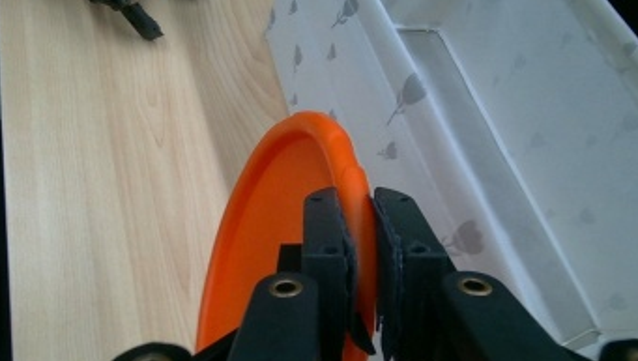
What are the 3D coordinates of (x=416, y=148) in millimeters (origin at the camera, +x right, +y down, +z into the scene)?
(59, -19, 245)

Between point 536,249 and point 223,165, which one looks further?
point 536,249

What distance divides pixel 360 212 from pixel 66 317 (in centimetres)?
29.5

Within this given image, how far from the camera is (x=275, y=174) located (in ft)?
0.68

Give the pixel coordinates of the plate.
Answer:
[272, 249]

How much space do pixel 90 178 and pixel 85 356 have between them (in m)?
0.15

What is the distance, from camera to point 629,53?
37.2 centimetres

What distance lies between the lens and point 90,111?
387mm

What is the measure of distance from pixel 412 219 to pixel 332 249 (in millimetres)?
22

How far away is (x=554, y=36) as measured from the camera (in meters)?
0.44

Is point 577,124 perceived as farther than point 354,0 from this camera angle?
Yes

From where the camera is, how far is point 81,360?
0.29 meters

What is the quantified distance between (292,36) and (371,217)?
1.135 feet

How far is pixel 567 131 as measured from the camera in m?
0.44

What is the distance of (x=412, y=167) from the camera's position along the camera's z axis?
249 mm

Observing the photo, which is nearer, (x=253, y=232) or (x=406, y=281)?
(x=406, y=281)

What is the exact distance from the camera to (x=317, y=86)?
37.1cm

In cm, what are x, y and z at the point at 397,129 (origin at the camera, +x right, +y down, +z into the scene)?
(5.0, -3.2, 25.9)
